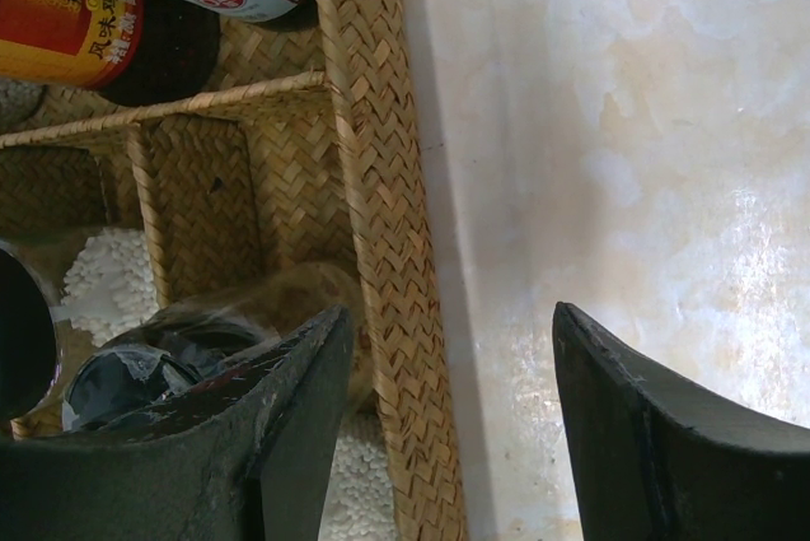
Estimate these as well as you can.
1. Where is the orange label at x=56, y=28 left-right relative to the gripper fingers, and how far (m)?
Left by 0.128 m
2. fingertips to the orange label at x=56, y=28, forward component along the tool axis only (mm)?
84 mm
